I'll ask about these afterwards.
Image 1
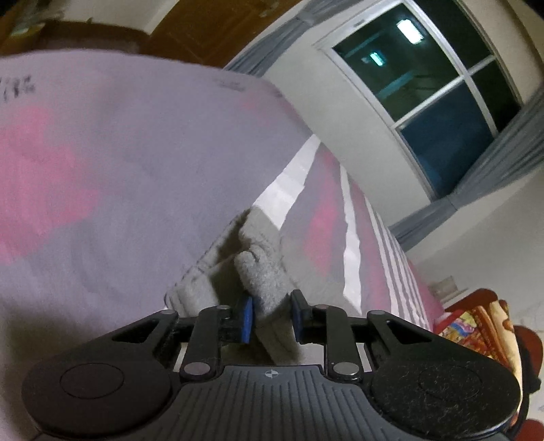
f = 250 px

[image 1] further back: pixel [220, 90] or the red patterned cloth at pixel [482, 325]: The red patterned cloth at pixel [482, 325]
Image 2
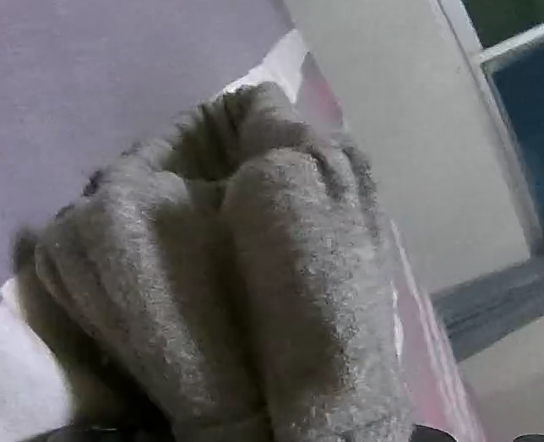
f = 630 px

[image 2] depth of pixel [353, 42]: 1872 mm
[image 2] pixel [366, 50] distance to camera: 1882 mm
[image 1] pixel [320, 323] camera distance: 104 mm
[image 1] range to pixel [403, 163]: 1788 mm
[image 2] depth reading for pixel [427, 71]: 1913 mm
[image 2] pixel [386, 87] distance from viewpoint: 1922 mm
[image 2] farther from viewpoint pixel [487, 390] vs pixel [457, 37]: Pixel [487, 390]
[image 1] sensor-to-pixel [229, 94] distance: 504 mm
